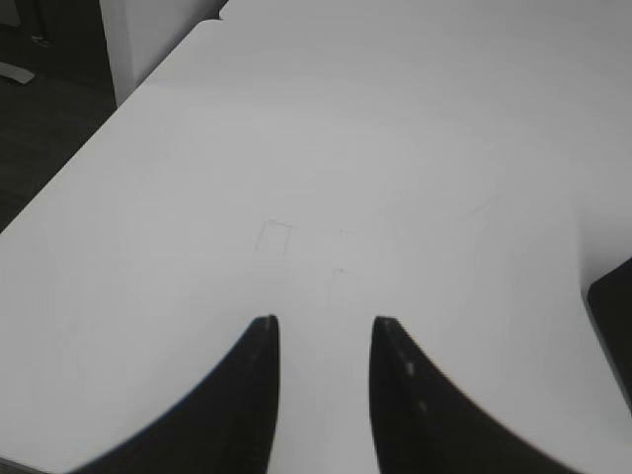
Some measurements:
Is the bag at x=613, y=307 less than 83 cm from the gripper's fingertips?
Yes.
